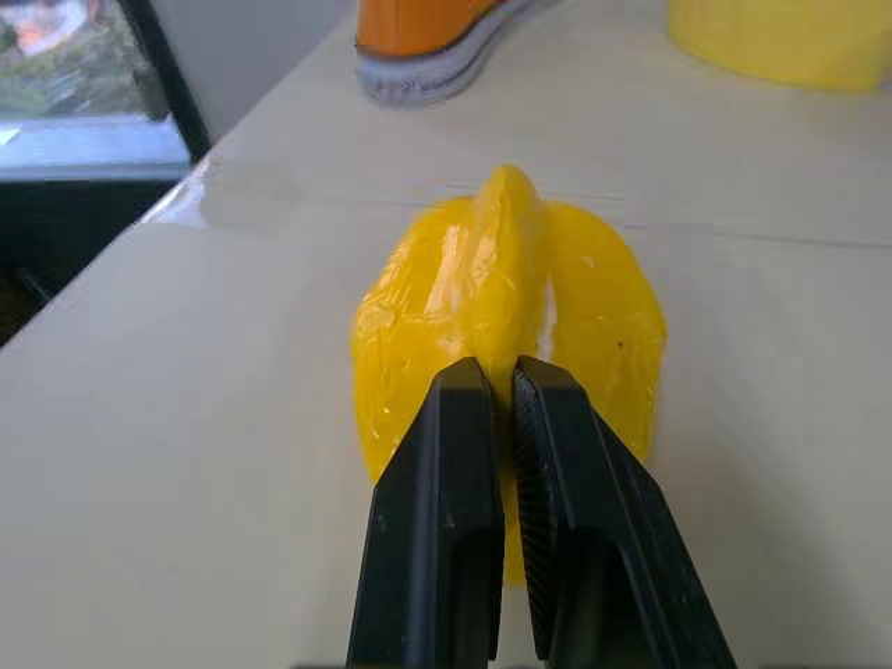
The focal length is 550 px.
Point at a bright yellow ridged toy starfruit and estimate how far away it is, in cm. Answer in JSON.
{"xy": [499, 275], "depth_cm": 10.1}
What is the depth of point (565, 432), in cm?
7.1
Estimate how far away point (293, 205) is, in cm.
26.5
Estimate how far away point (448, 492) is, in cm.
6.3
